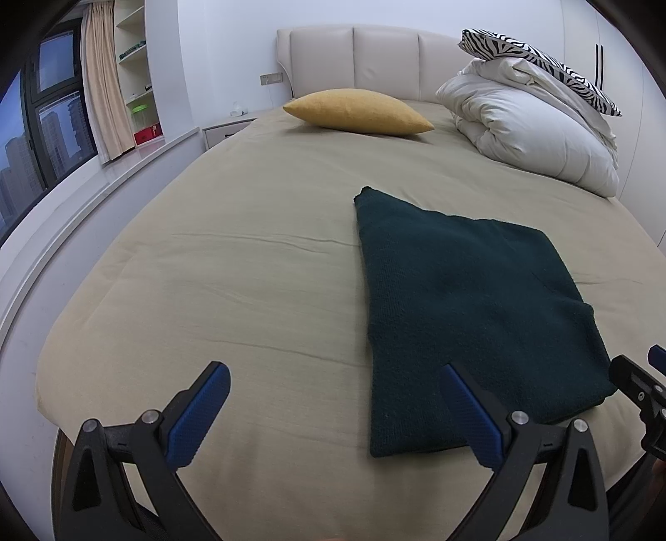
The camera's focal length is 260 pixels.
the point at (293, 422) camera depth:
16 centimeters.
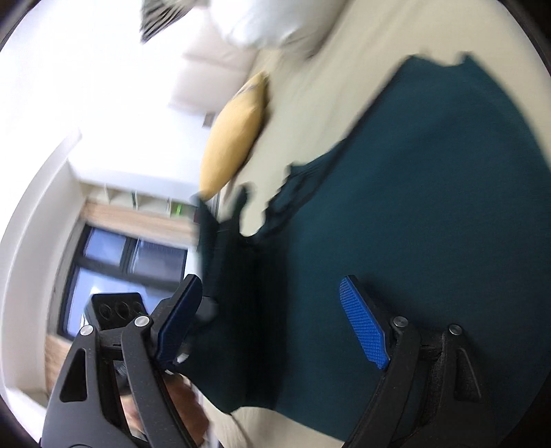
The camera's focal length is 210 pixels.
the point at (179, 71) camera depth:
131 centimeters.
